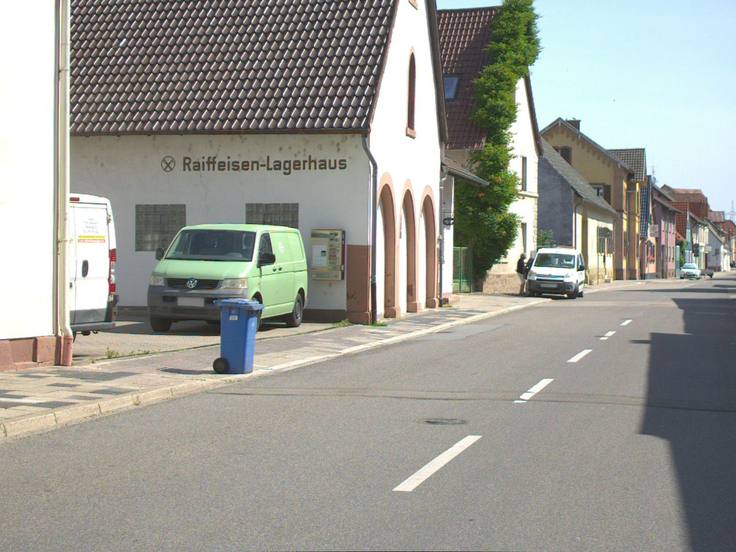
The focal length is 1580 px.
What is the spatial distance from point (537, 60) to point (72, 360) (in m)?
43.0

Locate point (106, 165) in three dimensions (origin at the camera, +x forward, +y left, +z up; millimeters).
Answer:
(34633, 5742, 2412)

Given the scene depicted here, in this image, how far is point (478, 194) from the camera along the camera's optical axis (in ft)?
187

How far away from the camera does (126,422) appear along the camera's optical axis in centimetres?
1405

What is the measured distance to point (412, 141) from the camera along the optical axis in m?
36.1

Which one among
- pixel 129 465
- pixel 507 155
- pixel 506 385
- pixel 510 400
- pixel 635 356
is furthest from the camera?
pixel 507 155

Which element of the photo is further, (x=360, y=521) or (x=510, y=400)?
(x=510, y=400)

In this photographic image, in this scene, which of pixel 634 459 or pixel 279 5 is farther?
pixel 279 5

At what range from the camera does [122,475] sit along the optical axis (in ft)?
35.2

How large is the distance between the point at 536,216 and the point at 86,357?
43.1 meters

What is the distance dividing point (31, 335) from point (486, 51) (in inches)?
1741

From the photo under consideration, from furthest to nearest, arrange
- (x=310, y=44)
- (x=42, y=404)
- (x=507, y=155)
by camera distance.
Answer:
(x=507, y=155), (x=310, y=44), (x=42, y=404)

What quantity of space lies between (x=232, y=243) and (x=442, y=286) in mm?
12656

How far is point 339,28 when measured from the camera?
34.4m

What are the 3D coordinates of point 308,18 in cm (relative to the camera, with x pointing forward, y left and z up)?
(3508, 132, 570)

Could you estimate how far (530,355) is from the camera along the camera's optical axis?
24.1 meters

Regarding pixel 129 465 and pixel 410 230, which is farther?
pixel 410 230

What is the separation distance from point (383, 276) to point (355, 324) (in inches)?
53.2

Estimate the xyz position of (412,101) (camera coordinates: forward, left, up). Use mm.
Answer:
(35992, -1017, 3957)

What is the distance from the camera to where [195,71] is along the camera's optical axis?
1364 inches

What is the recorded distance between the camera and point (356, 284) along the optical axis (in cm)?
3262

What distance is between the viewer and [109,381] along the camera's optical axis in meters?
17.2

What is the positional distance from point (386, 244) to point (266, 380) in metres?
13.4
